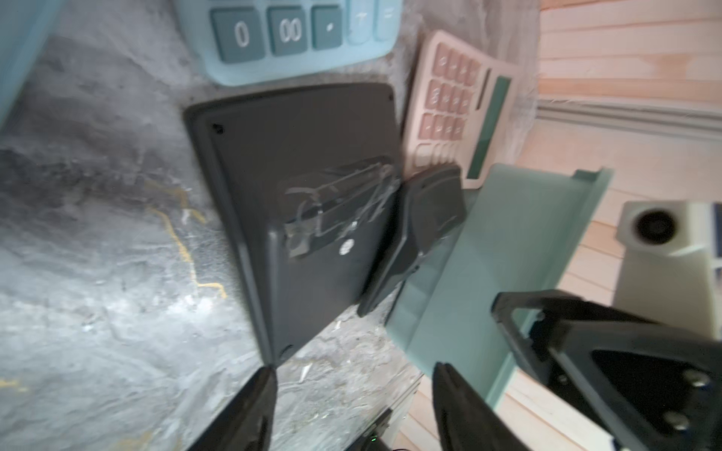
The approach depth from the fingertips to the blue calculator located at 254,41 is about 50 millimeters.
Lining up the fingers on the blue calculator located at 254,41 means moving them 37 millimeters left and 104 millimeters up.
